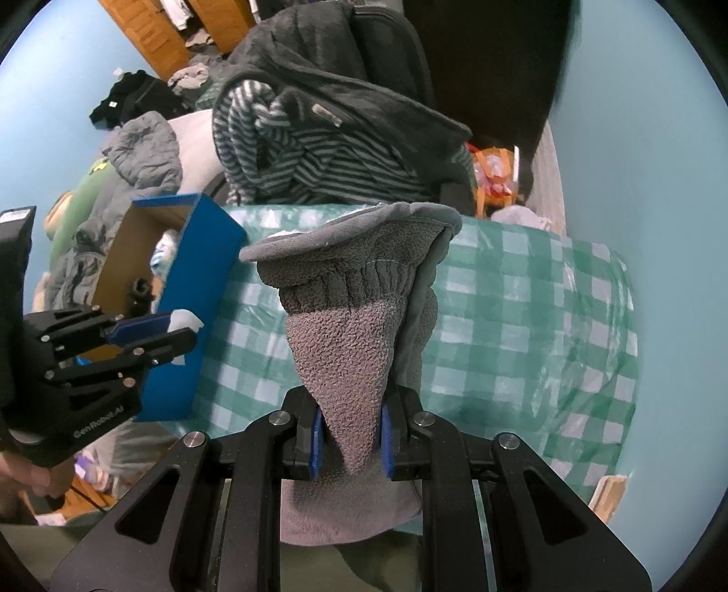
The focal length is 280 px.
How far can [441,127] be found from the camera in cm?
37.2

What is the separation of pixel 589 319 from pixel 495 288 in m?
0.139

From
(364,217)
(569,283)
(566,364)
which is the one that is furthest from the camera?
(569,283)

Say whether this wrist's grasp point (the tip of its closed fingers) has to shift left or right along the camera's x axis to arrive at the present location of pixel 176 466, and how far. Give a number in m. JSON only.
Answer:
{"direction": "left", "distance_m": 0.048}

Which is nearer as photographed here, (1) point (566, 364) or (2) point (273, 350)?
(1) point (566, 364)

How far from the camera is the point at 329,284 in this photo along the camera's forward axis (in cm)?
10.1

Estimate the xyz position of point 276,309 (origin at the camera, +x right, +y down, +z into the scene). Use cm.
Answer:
(-10.0, 2.0, 35.8)

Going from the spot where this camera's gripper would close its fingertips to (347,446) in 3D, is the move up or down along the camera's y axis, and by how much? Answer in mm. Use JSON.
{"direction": "down", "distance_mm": 17}

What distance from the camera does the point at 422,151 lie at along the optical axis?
0.414 meters

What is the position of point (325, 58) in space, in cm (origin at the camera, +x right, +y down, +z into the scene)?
(-4.9, -42.7, 37.3)

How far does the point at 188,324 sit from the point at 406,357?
0.466 ft

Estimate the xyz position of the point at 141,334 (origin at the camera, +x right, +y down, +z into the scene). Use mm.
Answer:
(-146, 28, 154)

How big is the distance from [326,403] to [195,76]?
2334mm

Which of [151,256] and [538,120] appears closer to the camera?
[151,256]

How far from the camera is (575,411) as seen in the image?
22.7 centimetres

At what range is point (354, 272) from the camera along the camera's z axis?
0.331 ft

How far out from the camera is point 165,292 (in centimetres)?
27.9

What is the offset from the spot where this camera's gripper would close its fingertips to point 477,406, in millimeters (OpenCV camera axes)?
(135, 85, 137)

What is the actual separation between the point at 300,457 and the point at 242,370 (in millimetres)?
310

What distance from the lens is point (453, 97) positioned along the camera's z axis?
2.560 ft

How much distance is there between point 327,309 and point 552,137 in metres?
1.021

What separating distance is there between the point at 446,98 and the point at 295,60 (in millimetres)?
683

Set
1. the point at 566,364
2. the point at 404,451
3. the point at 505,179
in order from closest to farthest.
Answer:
the point at 404,451, the point at 566,364, the point at 505,179

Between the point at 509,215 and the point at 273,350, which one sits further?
the point at 509,215

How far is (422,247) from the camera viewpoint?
0.105 meters

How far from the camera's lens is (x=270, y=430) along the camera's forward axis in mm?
74

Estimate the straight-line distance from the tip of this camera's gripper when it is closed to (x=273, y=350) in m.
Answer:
0.239
